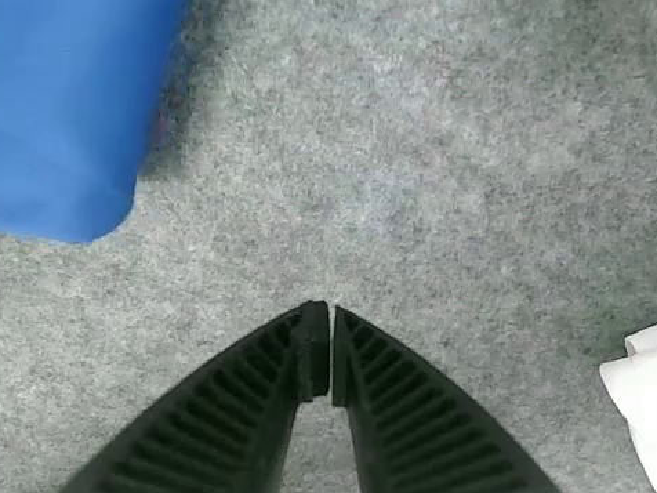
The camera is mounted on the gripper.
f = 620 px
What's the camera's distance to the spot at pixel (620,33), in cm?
around 19.2 centimetres

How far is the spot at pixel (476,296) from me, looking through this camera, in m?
around 0.233 metres

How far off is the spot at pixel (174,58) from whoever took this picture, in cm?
around 20.5 centimetres

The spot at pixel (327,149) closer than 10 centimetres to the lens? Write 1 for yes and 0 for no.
0

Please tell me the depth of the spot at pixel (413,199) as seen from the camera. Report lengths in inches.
around 8.6 inches

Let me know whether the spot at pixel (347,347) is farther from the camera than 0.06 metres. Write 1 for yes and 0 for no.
1

